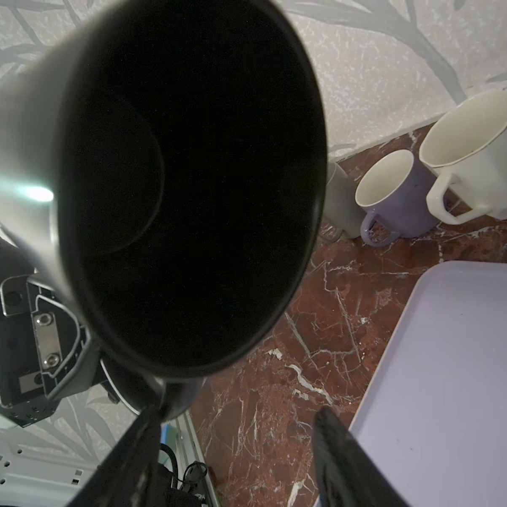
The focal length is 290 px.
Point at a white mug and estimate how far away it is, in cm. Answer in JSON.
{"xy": [486, 154], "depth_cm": 25.7}
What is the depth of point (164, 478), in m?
0.477
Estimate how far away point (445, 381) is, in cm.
28.3
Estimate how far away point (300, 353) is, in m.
0.483
